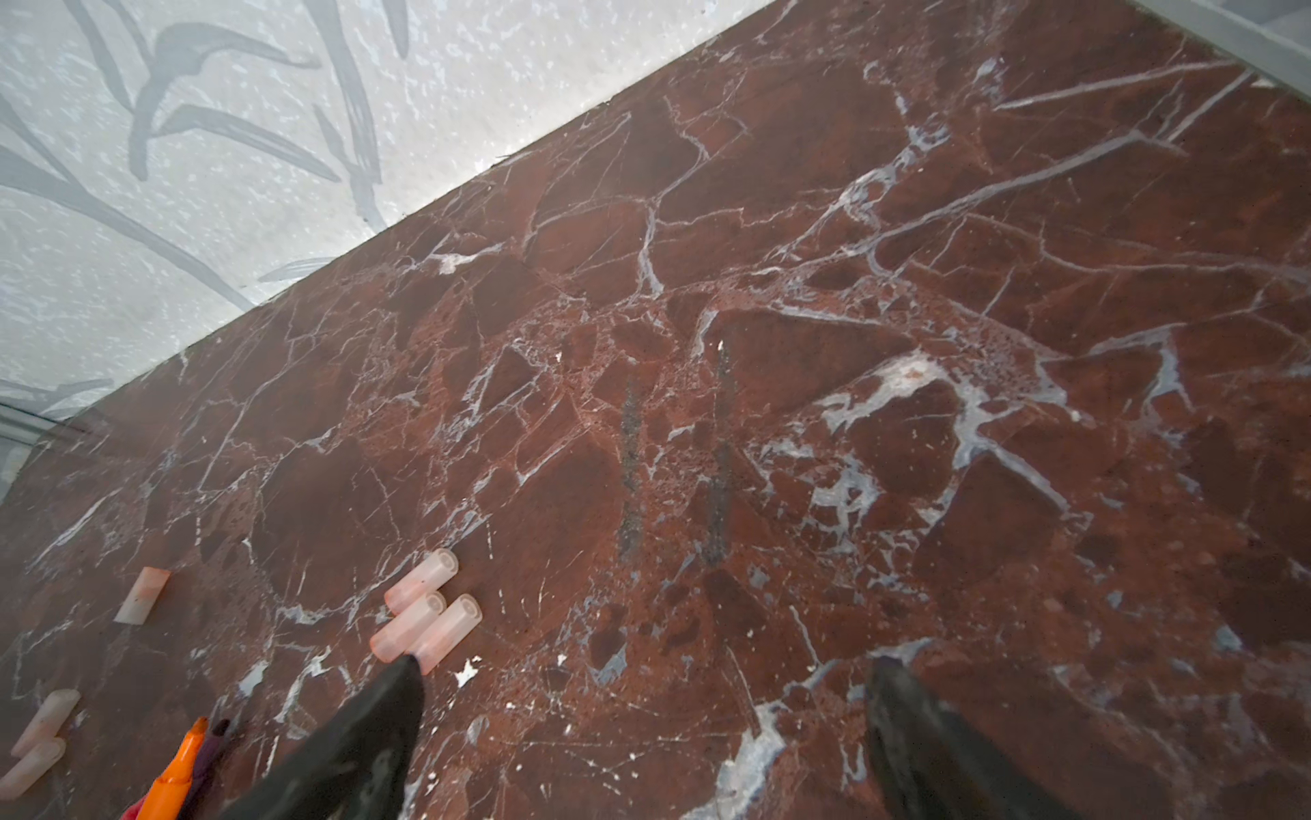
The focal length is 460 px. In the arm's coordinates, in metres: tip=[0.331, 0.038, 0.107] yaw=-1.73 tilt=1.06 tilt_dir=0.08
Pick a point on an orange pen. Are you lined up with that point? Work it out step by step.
Orange pen: at (179, 775)
Going straight down, the gripper lands at: (740, 692)
Error right in the picture ≈ -0.291 m
Error up in the picture ≈ -0.030 m
Picture right, in the arm's axes = (cos(yaw), sin(yaw)) = (cos(-1.73), sin(-1.73)) = (-0.159, -0.987)
Picture up, in the arm's axes = (-sin(yaw), cos(yaw)) = (0.987, -0.159)
Move = error right * picture right + error up * picture up = -0.291 * (-0.159, -0.987) + (-0.030) * (0.987, -0.159) = (0.017, 0.292) m
Target = tip + move = (0.331, 0.038) + (0.017, 0.292) = (0.348, 0.330) m
Distance to move = sqrt(0.017^2 + 0.292^2) = 0.292 m
Lined up (within 0.02 m)? 0.292 >= 0.02, so no
